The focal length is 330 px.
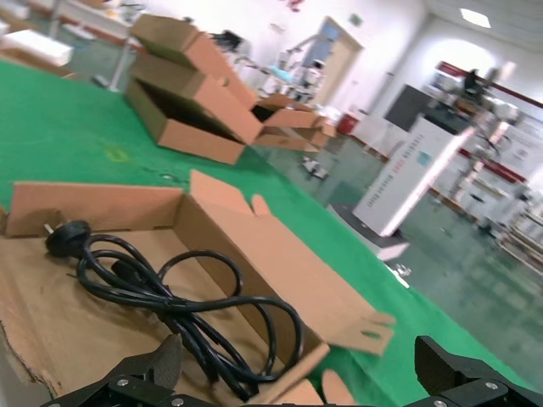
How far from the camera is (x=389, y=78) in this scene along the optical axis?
6.642m

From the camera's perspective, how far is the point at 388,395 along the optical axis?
357 mm

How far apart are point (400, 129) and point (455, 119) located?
427.5cm

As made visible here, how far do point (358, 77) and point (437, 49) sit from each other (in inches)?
58.70

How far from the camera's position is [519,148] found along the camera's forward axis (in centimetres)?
530.1

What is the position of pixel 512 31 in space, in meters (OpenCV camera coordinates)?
(3.822, -2.775, 5.246)

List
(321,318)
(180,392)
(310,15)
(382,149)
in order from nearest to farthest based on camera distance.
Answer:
(180,392) < (321,318) < (310,15) < (382,149)

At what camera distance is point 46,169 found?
0.394 metres

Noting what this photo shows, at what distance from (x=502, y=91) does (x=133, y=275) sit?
6.776 meters

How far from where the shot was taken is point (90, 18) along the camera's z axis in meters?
2.543

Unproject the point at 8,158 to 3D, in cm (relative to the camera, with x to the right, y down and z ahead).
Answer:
(-30.1, -5.3, 37.4)

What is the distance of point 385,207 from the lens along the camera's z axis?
2381 millimetres

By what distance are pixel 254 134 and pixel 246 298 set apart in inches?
18.10

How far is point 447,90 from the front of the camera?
90.96 inches

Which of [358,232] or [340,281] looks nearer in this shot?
[340,281]

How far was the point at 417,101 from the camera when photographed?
19.732ft

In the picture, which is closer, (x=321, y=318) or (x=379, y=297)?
(x=321, y=318)

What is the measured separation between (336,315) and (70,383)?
270 millimetres

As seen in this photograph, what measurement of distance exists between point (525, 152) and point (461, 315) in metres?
3.953

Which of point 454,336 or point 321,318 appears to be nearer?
point 321,318

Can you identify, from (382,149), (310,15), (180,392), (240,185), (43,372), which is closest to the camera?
(43,372)

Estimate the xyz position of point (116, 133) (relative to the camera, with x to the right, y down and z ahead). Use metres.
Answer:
(-0.271, -0.125, 0.573)

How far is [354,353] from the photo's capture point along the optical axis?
38.3cm
